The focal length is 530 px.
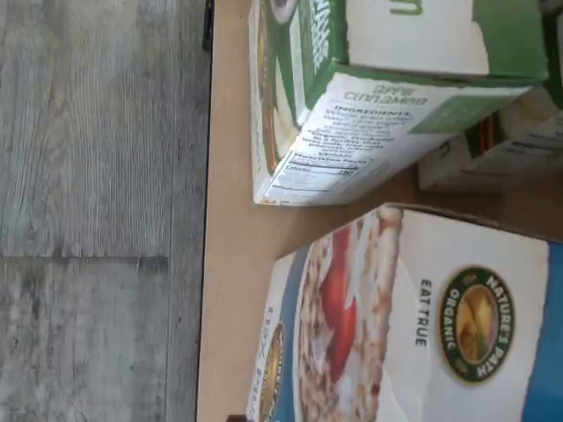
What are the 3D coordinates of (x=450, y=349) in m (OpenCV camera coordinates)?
(0.040, 0.032, 0.132)

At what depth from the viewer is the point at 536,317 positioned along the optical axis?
140mm

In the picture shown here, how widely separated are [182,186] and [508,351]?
317 millimetres

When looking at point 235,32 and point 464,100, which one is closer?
point 464,100

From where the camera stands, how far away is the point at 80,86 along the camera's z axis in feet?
1.373

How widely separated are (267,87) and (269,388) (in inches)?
5.57

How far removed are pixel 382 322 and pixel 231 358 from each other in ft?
0.681

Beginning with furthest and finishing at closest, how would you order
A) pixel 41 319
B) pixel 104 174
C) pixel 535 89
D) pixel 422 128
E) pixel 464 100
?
pixel 104 174 > pixel 41 319 > pixel 535 89 > pixel 422 128 > pixel 464 100

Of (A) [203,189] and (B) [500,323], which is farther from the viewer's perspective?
(A) [203,189]

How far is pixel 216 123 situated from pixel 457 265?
24.2 centimetres

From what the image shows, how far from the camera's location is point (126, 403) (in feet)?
1.256

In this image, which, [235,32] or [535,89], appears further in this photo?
[235,32]

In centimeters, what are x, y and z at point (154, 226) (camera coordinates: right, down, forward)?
(-10.3, 0.4, 40.7)

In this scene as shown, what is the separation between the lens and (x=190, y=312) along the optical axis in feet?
1.311

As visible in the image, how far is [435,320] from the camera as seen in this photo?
5.22 inches

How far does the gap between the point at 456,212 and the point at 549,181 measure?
70 mm

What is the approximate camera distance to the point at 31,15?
1.388 feet

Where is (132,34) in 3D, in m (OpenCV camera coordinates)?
(-0.127, -0.150, 0.432)

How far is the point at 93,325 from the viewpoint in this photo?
388 mm

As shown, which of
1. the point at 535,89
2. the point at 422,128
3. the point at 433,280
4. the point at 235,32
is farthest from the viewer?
the point at 235,32

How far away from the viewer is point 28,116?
408mm

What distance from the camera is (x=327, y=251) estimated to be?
19.0 cm

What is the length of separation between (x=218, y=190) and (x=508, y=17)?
21.8 centimetres
